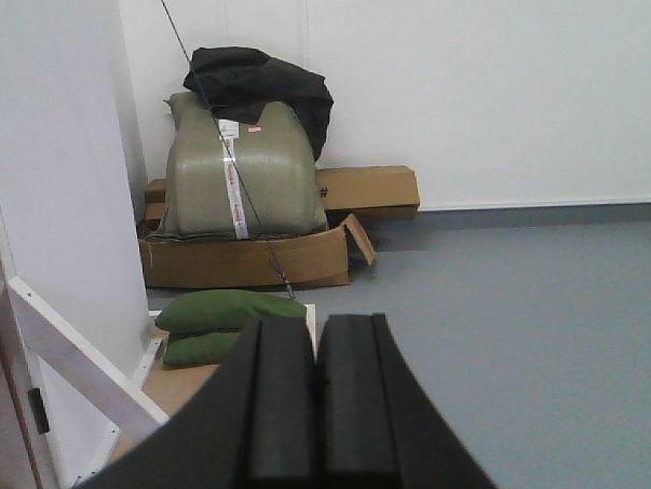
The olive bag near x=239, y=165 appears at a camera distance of 1.97m.
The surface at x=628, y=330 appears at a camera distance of 1.81m.
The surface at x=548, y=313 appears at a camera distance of 1.93m.
